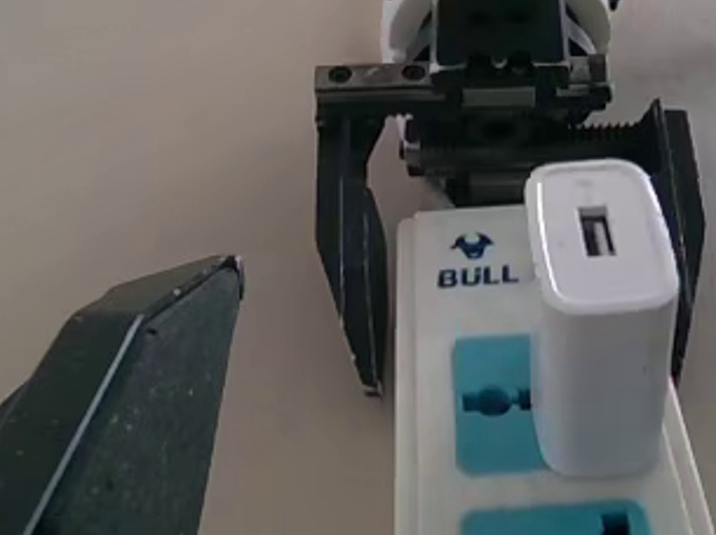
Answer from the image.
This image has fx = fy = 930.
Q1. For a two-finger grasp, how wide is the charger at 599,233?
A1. Around 2.3 cm.

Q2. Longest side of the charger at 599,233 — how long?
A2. Around 6.1 cm.

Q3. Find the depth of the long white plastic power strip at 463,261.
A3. Around 23.0 cm.

